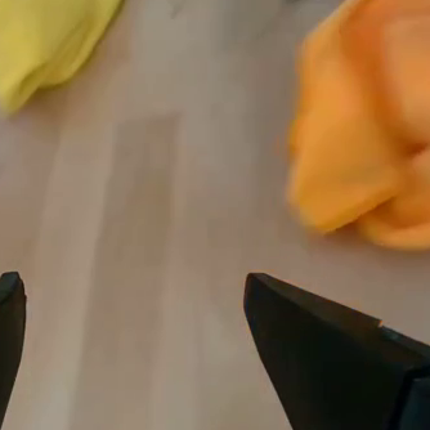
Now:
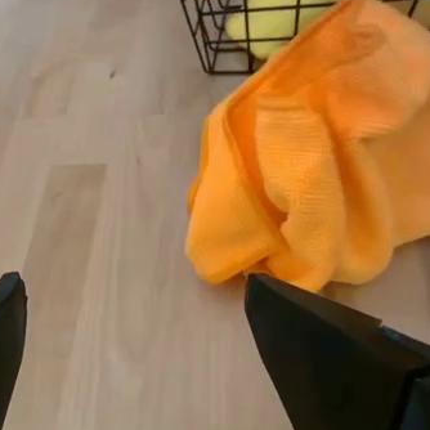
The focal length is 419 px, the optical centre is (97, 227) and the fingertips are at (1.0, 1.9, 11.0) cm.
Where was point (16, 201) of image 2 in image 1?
[83, 163]
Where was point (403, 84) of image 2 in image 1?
out of view
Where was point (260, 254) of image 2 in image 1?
[383, 196]
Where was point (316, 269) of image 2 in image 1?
out of view
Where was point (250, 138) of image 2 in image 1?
[376, 57]
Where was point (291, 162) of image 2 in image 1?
out of view
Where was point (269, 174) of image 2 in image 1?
[411, 96]
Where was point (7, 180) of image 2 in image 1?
[70, 142]
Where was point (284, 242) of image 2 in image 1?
[417, 180]
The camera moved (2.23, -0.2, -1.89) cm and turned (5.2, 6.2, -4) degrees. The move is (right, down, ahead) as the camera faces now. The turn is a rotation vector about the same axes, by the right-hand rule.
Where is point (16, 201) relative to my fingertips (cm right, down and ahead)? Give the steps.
In image 1: (83, 163)
Lens distortion: small
With the camera's turn undone = (83, 163) rotated by (-5.2, -6.2, 4) degrees = (41, 199)
Shift in x = 41 - 16 = 25 px
Pixels from centre = 41 - 97 = -56 px
Depth = (focal length · move right - pixels from centre · move ahead) / shift = (419 · 2.23 - (-56) · (-1.89)) / 25 = (934.37 - 105.84) / 25 = 828.53 / 25 = 33.1 cm
Right of the camera = (x - centre x) · depth / focal length = (16 - 97) · 33.1 / 419 = -6.4 cm
Down from the camera = (y - centre y) · depth / focal length = (201 - 227) · 33.1 / 419 = -2.1 cm
From the fingertips = (right, down, depth) - fingertips = (-6.4, -2.1, 33.1) - (1.0, 1.9, 11.0) = (-7.4, -4.0, 22.1) cm
Between the fingers? no
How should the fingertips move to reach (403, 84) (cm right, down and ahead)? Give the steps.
In image 1: out of view, so can't triangulate
Depth ≈ 16.5 cm
Right of the camera ≈ 12.2 cm
Down from the camera ≈ -5.7 cm
From the fingertips = (right, down, depth) - fingertips = (12.2, -5.7, 16.5) - (1.0, 1.9, 11.0) = (11.2, -7.6, 5.5) cm
Between the fingers? no
